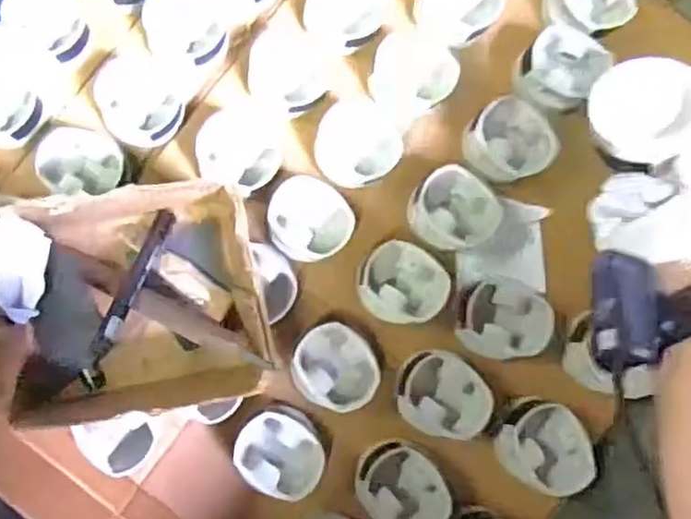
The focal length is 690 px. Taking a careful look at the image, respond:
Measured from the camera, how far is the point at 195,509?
65.5cm

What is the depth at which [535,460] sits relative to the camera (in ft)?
2.13

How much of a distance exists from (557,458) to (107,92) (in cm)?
52.9

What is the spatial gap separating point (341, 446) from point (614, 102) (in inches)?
15.12

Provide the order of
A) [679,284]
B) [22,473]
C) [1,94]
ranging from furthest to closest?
[1,94]
[22,473]
[679,284]

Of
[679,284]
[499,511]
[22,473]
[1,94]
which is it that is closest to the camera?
[679,284]

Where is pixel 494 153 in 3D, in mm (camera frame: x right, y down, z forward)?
(137, -100, 663)

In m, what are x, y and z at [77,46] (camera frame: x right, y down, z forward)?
(-0.253, -0.200, 0.618)

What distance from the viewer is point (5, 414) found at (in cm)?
49.4

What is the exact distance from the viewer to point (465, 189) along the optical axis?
66.5cm

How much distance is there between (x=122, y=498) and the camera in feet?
2.00

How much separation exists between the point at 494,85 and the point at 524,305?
0.738ft

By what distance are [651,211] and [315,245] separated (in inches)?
10.94

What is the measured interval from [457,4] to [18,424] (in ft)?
1.81

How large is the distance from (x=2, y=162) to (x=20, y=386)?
223mm

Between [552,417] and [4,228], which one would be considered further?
[552,417]

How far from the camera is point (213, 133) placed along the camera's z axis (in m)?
0.63

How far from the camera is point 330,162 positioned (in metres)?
0.67

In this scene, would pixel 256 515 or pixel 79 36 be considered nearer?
pixel 79 36

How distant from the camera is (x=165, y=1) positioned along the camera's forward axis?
25.23 inches

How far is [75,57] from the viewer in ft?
2.10

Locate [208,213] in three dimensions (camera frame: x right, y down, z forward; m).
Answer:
(-0.121, -0.040, 0.602)
